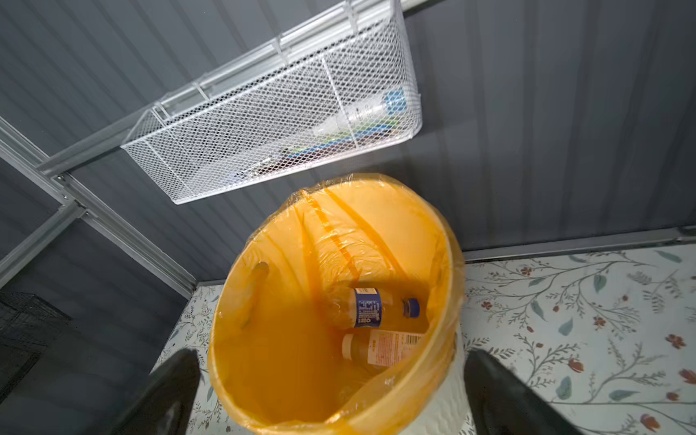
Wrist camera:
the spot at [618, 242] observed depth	489 mm
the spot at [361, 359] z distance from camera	430 mm
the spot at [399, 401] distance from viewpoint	198 mm
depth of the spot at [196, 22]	348 mm
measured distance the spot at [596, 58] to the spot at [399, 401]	408 mm
